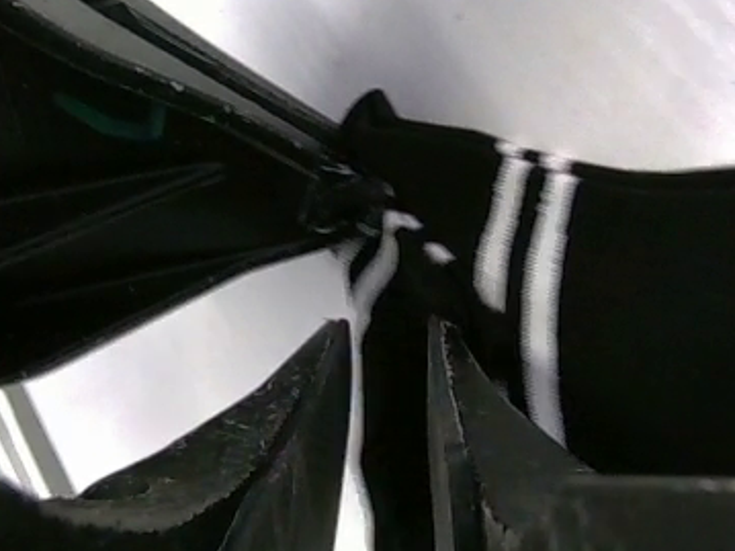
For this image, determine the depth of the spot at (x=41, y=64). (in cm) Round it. 11 centimeters
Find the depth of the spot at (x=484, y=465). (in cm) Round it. 8 centimeters
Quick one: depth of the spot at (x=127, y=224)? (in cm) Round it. 13 centimeters
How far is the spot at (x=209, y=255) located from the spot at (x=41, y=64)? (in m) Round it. 0.05 meters
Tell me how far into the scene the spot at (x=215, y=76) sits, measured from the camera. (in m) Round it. 0.13 meters
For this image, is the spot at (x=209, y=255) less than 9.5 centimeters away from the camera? No
